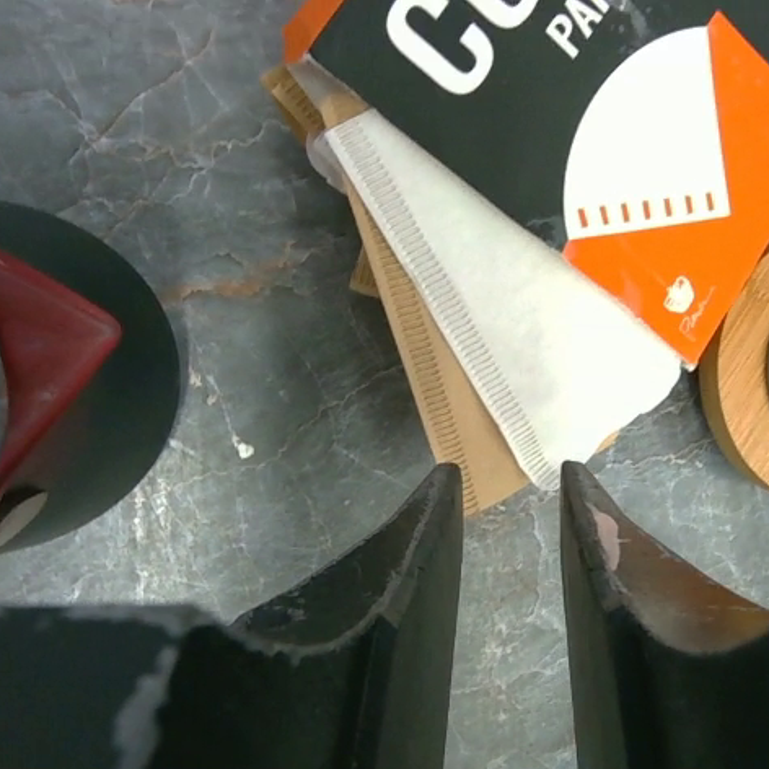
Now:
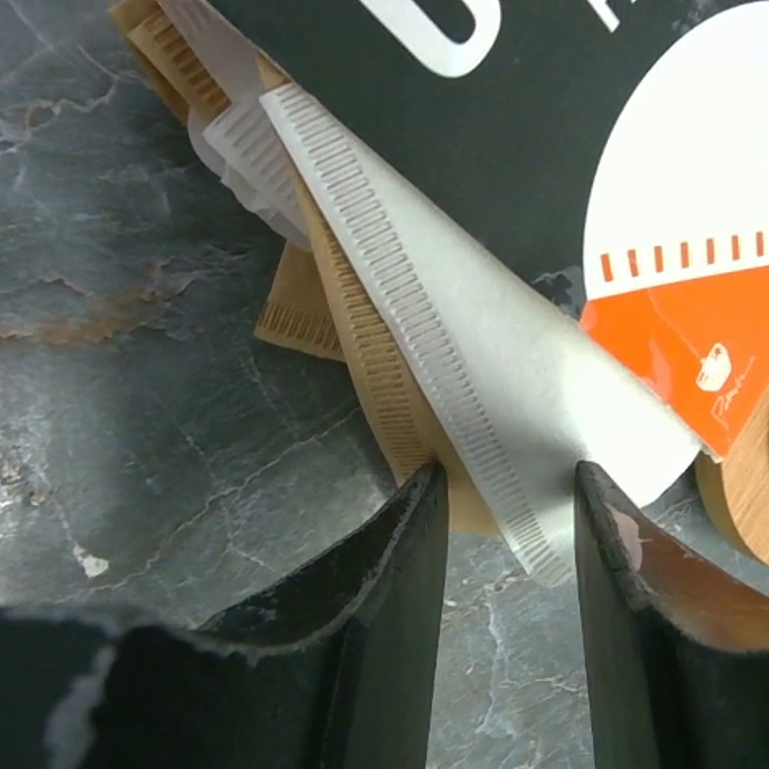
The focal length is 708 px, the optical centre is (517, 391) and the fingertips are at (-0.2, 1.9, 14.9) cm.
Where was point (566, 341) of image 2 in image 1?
[553, 271]
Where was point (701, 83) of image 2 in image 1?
[647, 89]
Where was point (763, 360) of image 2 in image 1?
[721, 290]
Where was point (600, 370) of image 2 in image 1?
[589, 297]
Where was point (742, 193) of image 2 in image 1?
[690, 163]
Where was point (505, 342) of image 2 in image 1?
[503, 279]
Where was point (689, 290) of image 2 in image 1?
[653, 236]
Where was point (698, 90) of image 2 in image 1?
[645, 94]
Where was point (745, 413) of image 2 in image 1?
[709, 331]
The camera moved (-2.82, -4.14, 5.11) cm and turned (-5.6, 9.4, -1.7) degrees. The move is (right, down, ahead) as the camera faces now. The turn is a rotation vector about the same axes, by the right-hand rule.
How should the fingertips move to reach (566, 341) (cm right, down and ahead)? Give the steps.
Match in image 1: (553, 271)
Lens distortion: small
With the camera's turn undone = (553, 271) rotated by (5.6, -9.4, 1.7) degrees = (441, 197)
Shift in y = 197 - 341 = -144 px
Pixels from centre = 197 - 391 = -194 px
Depth = (focal length * move down - pixels from centre * move ahead) / shift = (708 * (-4.14) - (-194) * 5.11) / (-144) = (-2931.12 - (-991.34)) / (-144) = -1939.78 / (-144) = 13.5 cm
Right of the camera = (x - centre x) * depth / focal length = (566 - 517) * 13.5 / 708 = 0.9 cm
Down from the camera = (y - centre y) * depth / focal length = (341 - 391) * 13.5 / 708 = -1.0 cm
Offset = (right, down, depth) - fingertips = (0.9, -1.0, 13.5) - (-0.2, 1.9, 14.9) = (1.1, -2.9, -1.4) cm
If I closed now, would that point be between the fingertips? no
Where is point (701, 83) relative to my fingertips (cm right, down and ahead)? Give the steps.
Match in image 1: (647, 89)
Lens distortion: small
With the camera's turn undone = (647, 89) rotated by (5.6, -9.4, 1.7) degrees = (543, 12)
Shift in x = 543 - 701 = -158 px
Pixels from centre = 543 - 517 = 26 px
Depth = (focal length * move right - pixels from centre * move ahead) / shift = (708 * (-2.82) - 26 * 5.11) / (-158) = (-1996.56 - 132.86) / (-158) = -2129.42 / (-158) = 13.5 cm
Right of the camera = (x - centre x) * depth / focal length = (701 - 517) * 13.5 / 708 = 3.5 cm
Down from the camera = (y - centre y) * depth / focal length = (83 - 391) * 13.5 / 708 = -5.9 cm
Offset = (right, down, depth) - fingertips = (3.5, -5.9, 13.5) - (-0.2, 1.9, 14.9) = (3.7, -7.8, -1.4) cm
If I closed now, would that point be between the fingertips? no
